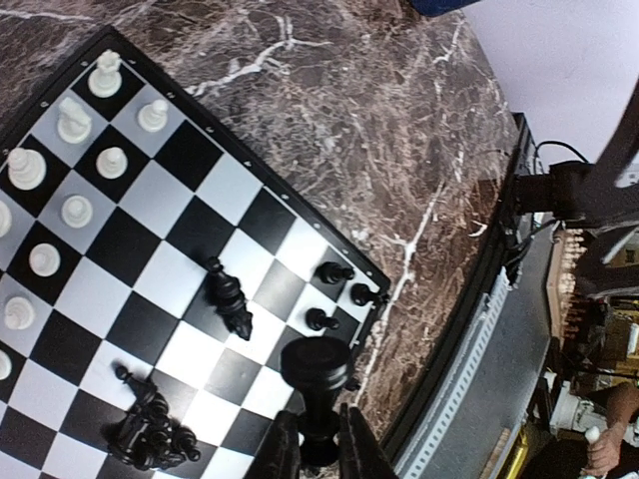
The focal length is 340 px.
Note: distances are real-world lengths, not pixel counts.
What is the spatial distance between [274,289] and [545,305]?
0.712 m

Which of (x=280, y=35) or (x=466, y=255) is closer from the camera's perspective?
(x=280, y=35)

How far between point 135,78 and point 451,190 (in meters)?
0.342

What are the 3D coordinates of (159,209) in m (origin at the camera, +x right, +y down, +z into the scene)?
(-0.082, -0.017, 0.172)

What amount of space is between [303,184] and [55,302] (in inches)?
7.14

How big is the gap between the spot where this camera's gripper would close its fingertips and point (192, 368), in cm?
11.5

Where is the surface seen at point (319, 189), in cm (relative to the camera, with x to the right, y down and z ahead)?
(0.6, -3.9, 25.8)

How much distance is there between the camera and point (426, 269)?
34.3 centimetres

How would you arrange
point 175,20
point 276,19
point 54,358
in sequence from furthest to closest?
1. point 276,19
2. point 175,20
3. point 54,358

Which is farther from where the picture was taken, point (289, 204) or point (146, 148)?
point (289, 204)

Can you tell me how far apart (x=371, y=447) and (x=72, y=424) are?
166 mm

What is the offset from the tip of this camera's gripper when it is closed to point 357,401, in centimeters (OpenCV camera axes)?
(4.0, 9.1, 19.2)

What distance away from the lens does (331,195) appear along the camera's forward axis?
10.48 inches

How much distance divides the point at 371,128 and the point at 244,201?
0.502 ft

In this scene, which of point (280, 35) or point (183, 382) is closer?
point (183, 382)

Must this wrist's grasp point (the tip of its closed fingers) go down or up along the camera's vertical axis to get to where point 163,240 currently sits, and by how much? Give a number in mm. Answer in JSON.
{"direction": "up", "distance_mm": 54}

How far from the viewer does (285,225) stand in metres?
0.221

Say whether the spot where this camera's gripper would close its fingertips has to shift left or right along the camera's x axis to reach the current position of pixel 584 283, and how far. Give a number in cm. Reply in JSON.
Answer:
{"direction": "right", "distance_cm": 10.9}

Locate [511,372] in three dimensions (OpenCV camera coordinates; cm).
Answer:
(36.5, 24.0, 51.9)

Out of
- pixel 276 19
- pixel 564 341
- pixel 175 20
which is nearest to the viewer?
pixel 175 20

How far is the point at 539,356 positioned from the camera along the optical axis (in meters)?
0.637

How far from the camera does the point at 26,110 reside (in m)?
0.124

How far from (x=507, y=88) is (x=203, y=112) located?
0.636 meters

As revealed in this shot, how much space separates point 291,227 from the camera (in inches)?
8.81

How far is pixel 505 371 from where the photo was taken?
49.6 centimetres

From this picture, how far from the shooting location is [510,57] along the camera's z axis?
50.8 cm

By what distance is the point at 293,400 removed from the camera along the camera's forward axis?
0.223 m
